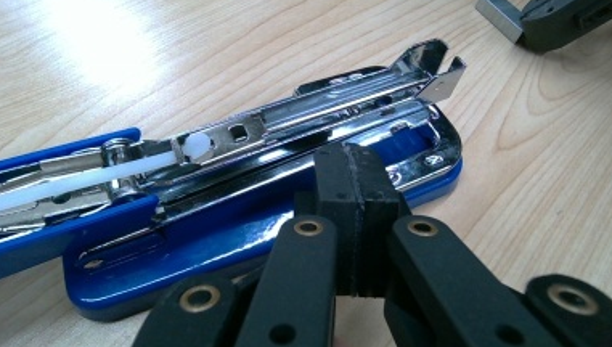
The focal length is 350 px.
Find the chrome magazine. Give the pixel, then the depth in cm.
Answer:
[330, 110], 10.9 cm

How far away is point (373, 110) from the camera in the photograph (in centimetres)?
11.3

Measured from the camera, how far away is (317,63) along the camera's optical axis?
0.164m

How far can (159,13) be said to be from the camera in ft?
0.579

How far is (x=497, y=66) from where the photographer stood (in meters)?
0.173

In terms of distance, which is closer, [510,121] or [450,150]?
[450,150]

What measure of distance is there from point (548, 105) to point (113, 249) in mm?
185

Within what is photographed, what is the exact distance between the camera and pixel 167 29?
0.558 feet

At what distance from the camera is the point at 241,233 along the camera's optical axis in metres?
0.104

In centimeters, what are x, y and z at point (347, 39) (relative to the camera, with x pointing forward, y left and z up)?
(17.6, -2.1, 6.8)

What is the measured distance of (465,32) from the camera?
7.38 inches

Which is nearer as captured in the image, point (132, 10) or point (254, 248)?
point (254, 248)

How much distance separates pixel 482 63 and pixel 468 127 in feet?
0.157

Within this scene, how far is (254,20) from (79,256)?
0.455 feet

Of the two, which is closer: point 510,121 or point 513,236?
point 513,236

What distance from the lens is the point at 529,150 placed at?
144 millimetres

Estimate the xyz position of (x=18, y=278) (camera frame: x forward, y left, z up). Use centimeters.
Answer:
(10.2, 8.4, -3.1)

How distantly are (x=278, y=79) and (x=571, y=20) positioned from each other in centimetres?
14.1
